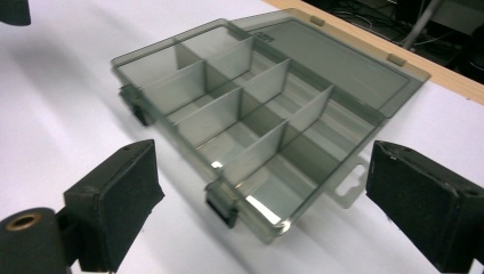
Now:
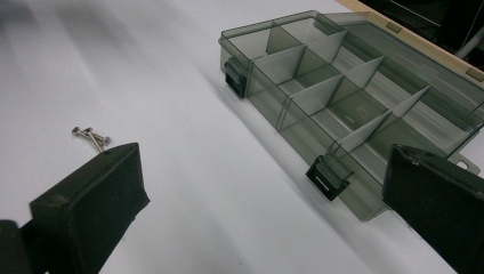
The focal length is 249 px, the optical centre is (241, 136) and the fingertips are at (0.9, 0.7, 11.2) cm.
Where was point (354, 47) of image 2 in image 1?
[264, 51]
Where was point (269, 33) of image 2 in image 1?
[175, 50]
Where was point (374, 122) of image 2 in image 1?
[270, 135]
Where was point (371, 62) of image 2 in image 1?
[273, 68]
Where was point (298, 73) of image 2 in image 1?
[209, 88]
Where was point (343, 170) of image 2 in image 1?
[229, 198]
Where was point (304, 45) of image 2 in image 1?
[203, 60]
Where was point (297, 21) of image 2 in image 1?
[203, 33]
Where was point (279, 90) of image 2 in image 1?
[165, 118]
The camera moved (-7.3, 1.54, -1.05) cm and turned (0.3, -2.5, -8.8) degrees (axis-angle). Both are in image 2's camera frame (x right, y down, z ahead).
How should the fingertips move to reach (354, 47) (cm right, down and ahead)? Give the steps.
Match in image 1: (264, 51)
Lens distortion: small
With the camera's turn undone = (264, 51) rotated by (-0.3, 2.5, 8.8) degrees = (288, 57)
Shift in x = 288 - 354 = -66 px
Pixels from centre = 288 - 241 = 47 px
Depth = (focal length * move right - pixels from centre * move ahead) / shift = (249 * (-7.3) - 47 * (-1.05)) / (-66) = (-1817.7 - (-49.35)) / (-66) = -1768.35 / (-66) = 26.8 cm
Right of the camera ~ 12.3 cm
Down from the camera ~ -9.7 cm
Offset = (right, down, depth) - fingertips = (12.3, -9.7, 26.8) - (0.9, 0.7, 11.2) = (11.4, -10.4, 15.6) cm
Is that point where the fingertips would close? no
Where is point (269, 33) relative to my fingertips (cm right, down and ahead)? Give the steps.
Match in image 1: (175, 50)
Lens distortion: small
With the camera's turn undone = (175, 50) rotated by (-0.3, 2.5, 8.8) degrees = (200, 44)
Shift in x = 200 - 269 = -69 px
Pixels from centre = 200 - 241 = -41 px
Depth = (focal length * move right - pixels from centre * move ahead) / shift = (249 * (-7.3) - (-41) * (-1.05)) / (-69) = (-1817.7 - 43.05) / (-69) = -1860.75 / (-69) = 27.0 cm
Right of the camera = (x - centre x) * depth / focal length = (269 - 241) * 27.0 / 249 = 3.0 cm
Down from the camera = (y - centre y) * depth / focal length = (33 - 136) * 27.0 / 249 = -11.2 cm
Offset = (right, down, depth) - fingertips = (3.0, -11.2, 27.0) - (0.9, 0.7, 11.2) = (2.1, -11.9, 15.8) cm
Is that point where the fingertips would close? no
